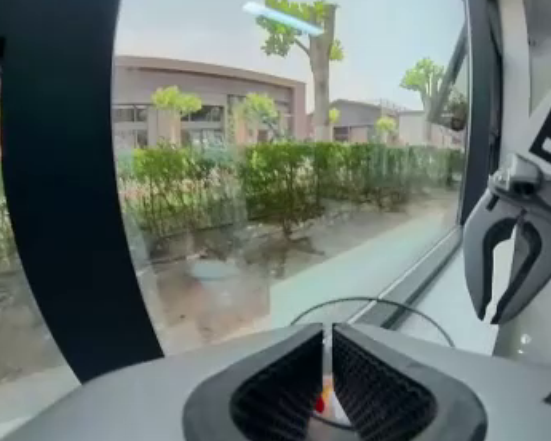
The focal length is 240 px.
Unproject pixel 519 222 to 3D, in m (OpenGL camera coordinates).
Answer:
(0.208, -0.004, -0.144)

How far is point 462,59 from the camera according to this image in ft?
2.785

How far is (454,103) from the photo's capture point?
866 mm

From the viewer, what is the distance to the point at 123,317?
18.0 cm

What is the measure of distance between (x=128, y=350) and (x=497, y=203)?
0.343m

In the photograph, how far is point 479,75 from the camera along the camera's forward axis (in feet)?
2.773

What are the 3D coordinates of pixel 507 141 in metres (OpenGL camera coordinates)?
(1.794, 0.629, -1.307)

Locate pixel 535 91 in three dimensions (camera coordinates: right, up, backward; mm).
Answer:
(1891, 976, -1014)

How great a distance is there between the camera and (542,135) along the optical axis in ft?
0.351

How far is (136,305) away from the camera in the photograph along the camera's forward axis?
0.186 m

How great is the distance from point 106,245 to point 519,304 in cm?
32.5

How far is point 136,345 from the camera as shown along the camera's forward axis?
18.8 cm

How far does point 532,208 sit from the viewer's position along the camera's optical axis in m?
0.130

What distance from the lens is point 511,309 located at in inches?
5.25
